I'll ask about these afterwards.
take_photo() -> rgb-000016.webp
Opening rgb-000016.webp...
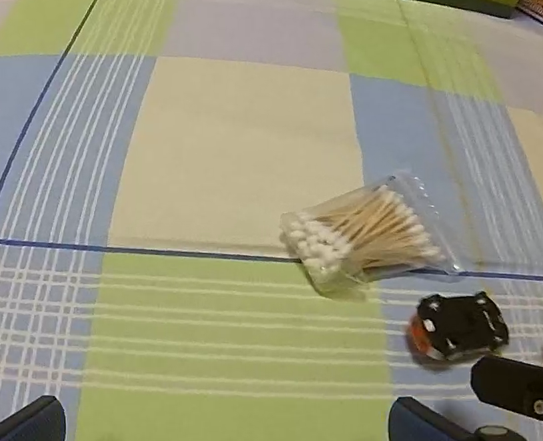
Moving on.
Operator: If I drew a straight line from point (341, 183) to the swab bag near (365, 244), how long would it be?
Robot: 6.2 centimetres
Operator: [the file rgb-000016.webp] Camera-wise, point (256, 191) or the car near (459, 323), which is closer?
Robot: the car near (459, 323)
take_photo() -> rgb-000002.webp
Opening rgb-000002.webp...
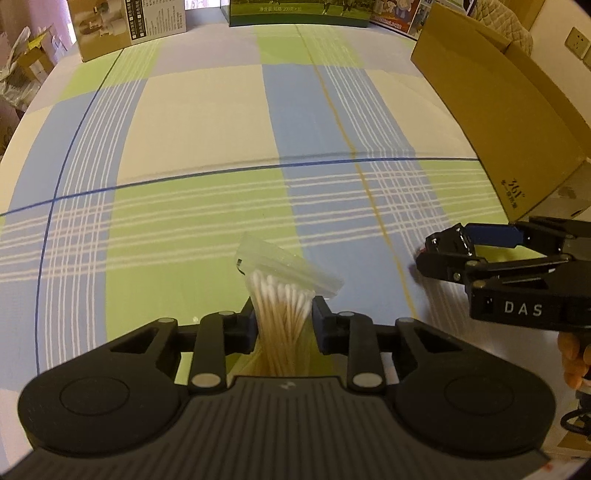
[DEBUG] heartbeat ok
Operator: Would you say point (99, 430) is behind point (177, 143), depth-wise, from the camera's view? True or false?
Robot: false
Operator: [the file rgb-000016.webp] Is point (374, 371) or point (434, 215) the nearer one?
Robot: point (374, 371)
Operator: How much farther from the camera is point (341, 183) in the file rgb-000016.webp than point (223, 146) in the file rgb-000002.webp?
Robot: 7.1 centimetres
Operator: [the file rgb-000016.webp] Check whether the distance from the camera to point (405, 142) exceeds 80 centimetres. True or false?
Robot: false
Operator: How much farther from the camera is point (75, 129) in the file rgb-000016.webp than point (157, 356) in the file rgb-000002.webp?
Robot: 23.2 centimetres
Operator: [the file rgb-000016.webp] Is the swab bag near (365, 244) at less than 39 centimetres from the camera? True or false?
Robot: true
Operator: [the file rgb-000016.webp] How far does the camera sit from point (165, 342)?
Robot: 22.6 centimetres
